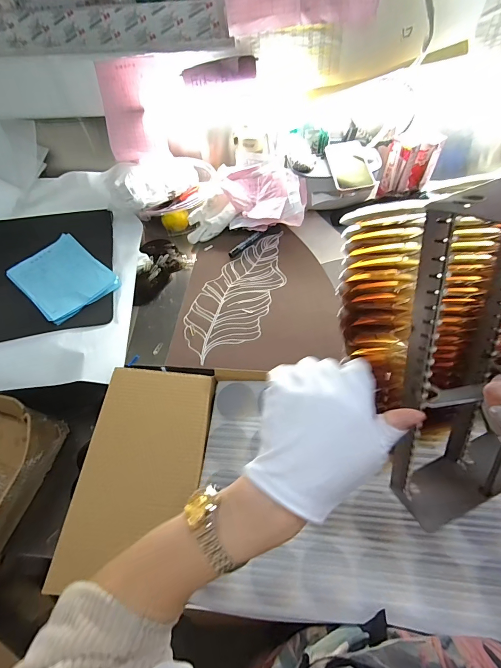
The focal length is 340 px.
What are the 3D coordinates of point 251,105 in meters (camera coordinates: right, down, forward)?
(0.002, -0.537, 0.796)

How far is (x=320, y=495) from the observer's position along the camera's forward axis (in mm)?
234

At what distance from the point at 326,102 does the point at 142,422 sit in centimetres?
80.5

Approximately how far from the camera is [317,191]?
0.777 m

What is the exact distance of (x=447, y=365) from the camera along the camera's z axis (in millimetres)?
333

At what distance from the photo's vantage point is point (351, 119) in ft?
2.631

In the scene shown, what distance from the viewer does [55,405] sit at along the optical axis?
0.756 meters

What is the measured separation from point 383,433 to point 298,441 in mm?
62

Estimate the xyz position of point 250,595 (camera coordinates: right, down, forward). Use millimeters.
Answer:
(0, 329, 426)

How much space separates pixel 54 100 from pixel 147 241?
15.77 inches

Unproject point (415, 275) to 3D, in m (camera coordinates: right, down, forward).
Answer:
(0.117, -0.041, 0.241)

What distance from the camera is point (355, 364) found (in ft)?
0.941

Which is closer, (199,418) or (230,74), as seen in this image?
(199,418)

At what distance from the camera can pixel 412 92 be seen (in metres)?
0.719

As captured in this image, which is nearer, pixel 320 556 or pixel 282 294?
pixel 320 556

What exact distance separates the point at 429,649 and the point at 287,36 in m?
0.965

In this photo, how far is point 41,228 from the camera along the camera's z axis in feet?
2.571

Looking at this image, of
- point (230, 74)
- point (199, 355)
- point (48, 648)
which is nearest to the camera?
point (48, 648)

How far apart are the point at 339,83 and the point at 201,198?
1.309 ft

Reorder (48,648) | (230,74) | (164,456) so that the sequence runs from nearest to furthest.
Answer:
(48,648), (164,456), (230,74)

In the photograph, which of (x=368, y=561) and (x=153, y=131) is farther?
(x=153, y=131)

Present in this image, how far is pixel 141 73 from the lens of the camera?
760 millimetres

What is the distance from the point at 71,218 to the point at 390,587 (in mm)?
925
